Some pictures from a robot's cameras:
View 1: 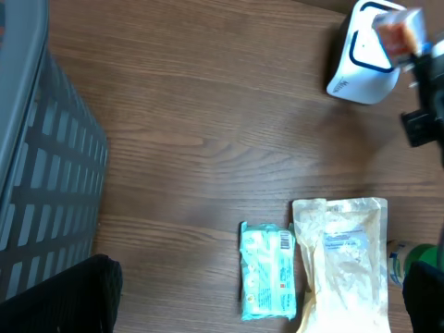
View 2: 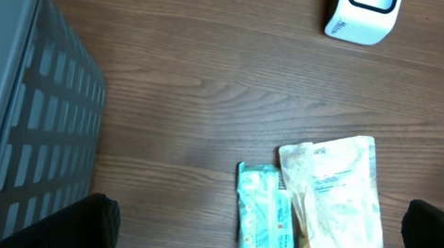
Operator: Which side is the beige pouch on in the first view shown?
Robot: right
